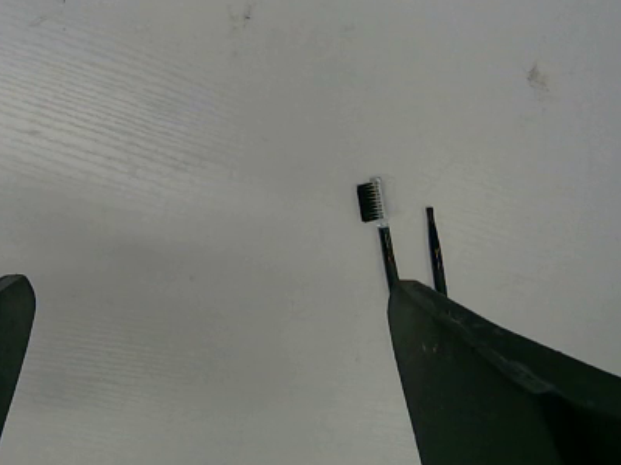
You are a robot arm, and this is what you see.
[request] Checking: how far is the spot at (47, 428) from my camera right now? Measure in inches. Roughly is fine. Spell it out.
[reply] twelve inches
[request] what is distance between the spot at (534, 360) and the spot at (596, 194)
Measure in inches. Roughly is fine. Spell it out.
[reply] fourteen inches
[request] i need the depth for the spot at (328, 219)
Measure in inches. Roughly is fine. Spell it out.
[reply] fourteen inches
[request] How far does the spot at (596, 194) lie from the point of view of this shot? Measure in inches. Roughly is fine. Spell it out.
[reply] seventeen inches
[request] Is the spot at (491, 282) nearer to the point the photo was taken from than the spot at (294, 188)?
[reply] no
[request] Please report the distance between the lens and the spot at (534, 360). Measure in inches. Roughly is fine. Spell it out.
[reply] four inches
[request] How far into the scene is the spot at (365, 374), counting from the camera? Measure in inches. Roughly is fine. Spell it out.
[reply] fourteen inches
